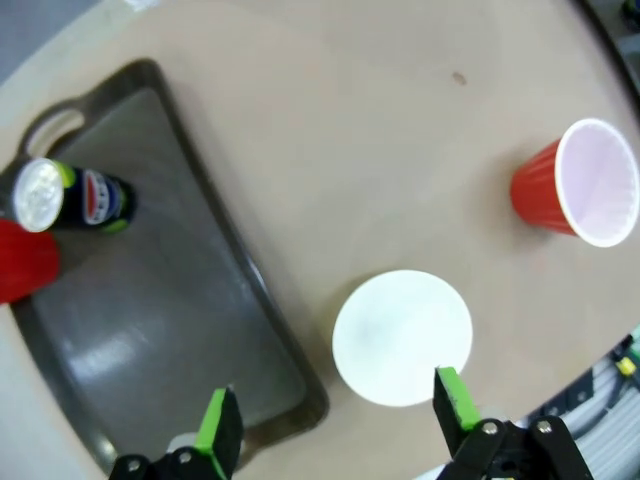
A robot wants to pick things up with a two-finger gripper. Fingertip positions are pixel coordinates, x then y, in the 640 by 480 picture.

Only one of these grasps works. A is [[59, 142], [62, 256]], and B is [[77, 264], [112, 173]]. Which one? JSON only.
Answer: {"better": "A", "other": "slips"}

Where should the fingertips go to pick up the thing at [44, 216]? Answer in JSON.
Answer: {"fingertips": [[55, 246], [68, 150]]}

